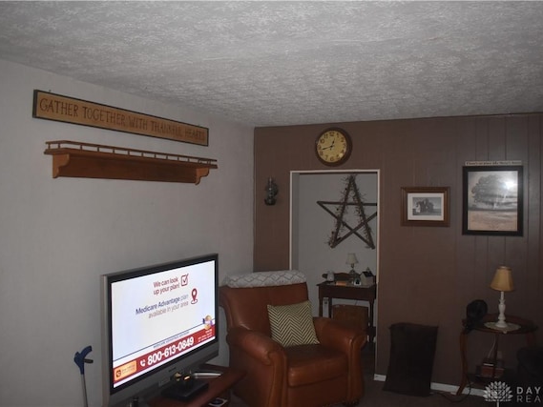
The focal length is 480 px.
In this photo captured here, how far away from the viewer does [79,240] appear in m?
3.02

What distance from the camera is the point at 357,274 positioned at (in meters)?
5.62

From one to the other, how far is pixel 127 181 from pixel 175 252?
0.78 meters

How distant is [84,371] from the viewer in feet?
9.85

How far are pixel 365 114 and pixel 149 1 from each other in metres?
2.79

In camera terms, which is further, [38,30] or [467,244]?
[467,244]

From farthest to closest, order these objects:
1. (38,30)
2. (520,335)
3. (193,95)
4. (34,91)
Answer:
1. (520,335)
2. (193,95)
3. (34,91)
4. (38,30)

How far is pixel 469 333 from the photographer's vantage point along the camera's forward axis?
169 inches

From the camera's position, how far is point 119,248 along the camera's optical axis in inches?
131

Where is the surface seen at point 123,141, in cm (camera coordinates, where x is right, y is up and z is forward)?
(-103, 43, 338)

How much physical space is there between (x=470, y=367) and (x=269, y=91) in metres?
3.07

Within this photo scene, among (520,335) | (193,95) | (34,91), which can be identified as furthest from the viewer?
(520,335)

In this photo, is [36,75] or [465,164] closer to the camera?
[36,75]

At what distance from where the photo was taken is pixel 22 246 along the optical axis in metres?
2.68

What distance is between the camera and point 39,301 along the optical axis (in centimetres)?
278

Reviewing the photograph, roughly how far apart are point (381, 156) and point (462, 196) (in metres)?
0.84

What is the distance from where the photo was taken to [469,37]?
212cm

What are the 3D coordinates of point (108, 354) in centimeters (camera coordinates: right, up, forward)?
(-95, -88, 281)

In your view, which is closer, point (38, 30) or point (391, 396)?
point (38, 30)

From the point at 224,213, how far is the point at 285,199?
29.6 inches

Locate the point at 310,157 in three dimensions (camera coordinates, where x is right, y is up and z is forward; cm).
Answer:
(40, 47, 492)

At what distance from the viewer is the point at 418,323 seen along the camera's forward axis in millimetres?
4488

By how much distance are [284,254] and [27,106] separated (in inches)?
118
